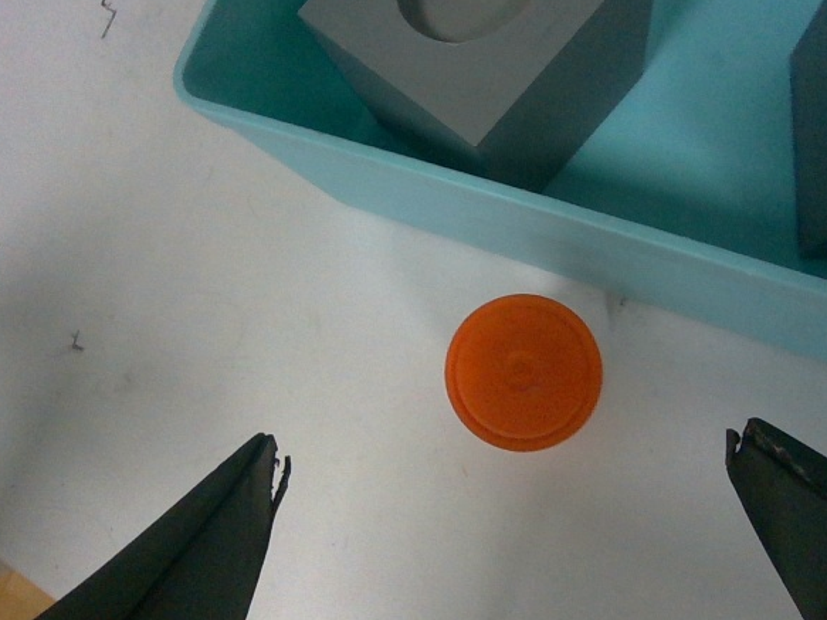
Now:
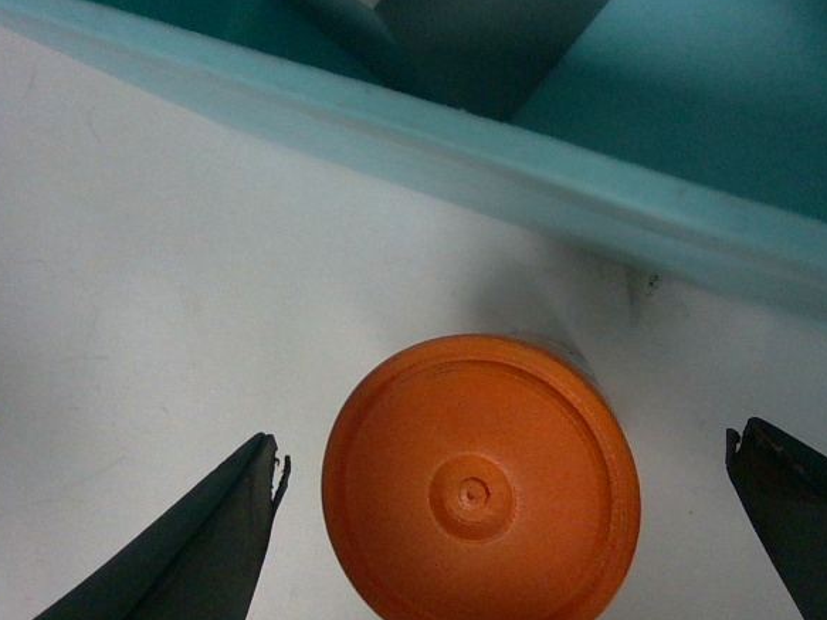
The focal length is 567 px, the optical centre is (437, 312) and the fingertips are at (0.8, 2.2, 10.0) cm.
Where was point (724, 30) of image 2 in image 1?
[659, 156]
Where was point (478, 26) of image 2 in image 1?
[521, 150]
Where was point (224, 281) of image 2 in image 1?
[338, 305]
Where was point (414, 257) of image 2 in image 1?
[467, 288]
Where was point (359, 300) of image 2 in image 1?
[430, 316]
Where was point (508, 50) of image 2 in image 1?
[534, 164]
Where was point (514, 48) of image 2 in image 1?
[537, 163]
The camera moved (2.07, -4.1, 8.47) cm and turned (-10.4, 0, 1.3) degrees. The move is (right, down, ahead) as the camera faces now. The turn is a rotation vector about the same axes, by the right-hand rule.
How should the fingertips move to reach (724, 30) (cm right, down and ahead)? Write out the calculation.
Match in image 1: (659, 156)
Lens distortion: small
With the camera's turn undone = (659, 156) rotated by (10.4, 0, -1.3) degrees = (670, 33)
Parallax in x = 670 - 724 = -54 px
Pixels from centre = 670 - 437 = 233 px
Depth = (focal length * move right - pixels from centre * move ahead) / parallax = (567 * 2.07 - 233 * 8.47) / (-54) = (1173.69 - 1973.51) / (-54) = -799.82 / (-54) = 14.8 cm
Right of the camera: about 7.6 cm
Down from the camera: about -7.5 cm
Offset = (right, down, depth) - fingertips = (7.6, -7.5, 14.8) - (0.8, 2.2, 10.0) = (6.8, -9.7, 4.8) cm
Between the fingers? no
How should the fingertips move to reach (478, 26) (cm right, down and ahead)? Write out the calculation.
Match in image 1: (521, 150)
Lens distortion: small
With the camera's turn undone = (521, 150) rotated by (10.4, 0, -1.3) degrees = (522, 29)
Parallax in x = 522 - 478 = 44 px
Pixels from centre = 522 - 437 = 85 px
Depth = (focal length * move right - pixels from centre * move ahead) / parallax = (567 * 2.07 - 85 * 8.47) / 44 = (1173.69 - 719.95) / 44 = 453.74 / 44 = 10.3 cm
Right of the camera = (x - centre x) * depth / focal length = (478 - 437) * 10.3 / 567 = 0.7 cm
Down from the camera = (y - centre y) * depth / focal length = (26 - 312) * 10.3 / 567 = -5.2 cm
Offset = (right, down, depth) - fingertips = (0.7, -5.2, 10.3) - (0.8, 2.2, 10.0) = (-0.1, -7.4, 0.3) cm
Between the fingers? no
